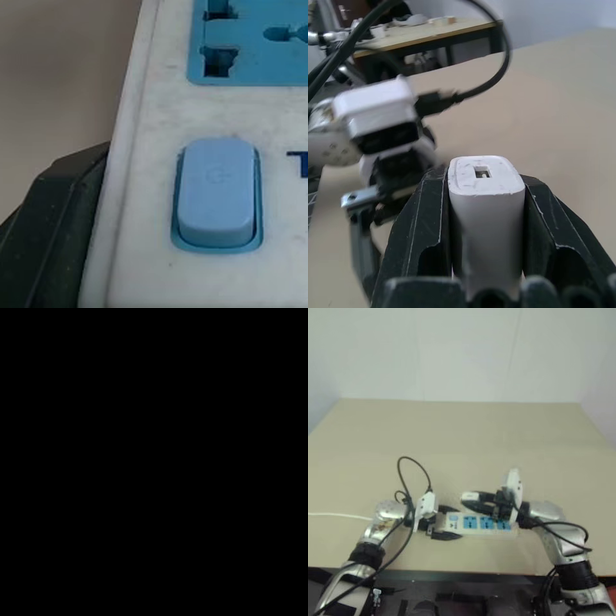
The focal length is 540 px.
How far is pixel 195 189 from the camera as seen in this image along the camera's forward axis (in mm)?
76

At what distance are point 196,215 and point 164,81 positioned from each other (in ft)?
0.108

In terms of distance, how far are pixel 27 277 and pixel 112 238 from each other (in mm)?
14

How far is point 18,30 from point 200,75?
85 mm

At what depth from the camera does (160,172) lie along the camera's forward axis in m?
0.082

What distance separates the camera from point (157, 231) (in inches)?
2.95

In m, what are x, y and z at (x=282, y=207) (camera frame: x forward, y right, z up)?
(0.076, 0.019, -0.008)

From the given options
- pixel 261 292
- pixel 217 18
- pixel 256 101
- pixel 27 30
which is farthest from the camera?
pixel 27 30

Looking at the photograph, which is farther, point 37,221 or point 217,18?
point 217,18

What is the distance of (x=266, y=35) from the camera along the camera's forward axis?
4.18 inches

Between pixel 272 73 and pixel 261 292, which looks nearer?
pixel 261 292

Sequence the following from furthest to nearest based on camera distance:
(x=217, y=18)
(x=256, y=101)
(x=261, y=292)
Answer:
(x=217, y=18)
(x=256, y=101)
(x=261, y=292)

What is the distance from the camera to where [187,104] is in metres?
0.092

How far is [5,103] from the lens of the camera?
142 mm

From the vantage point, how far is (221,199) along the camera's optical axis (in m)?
0.074

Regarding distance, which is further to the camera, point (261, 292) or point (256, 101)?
point (256, 101)

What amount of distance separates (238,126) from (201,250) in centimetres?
2.4

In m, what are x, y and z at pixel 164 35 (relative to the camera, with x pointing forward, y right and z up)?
(0.108, 0.002, 0.024)

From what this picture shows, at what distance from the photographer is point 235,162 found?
0.257 feet

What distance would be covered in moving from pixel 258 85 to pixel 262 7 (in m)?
0.025

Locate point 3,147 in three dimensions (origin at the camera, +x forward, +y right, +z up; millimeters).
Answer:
(132, -35, 2)

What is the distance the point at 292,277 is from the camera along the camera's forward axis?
0.069 m
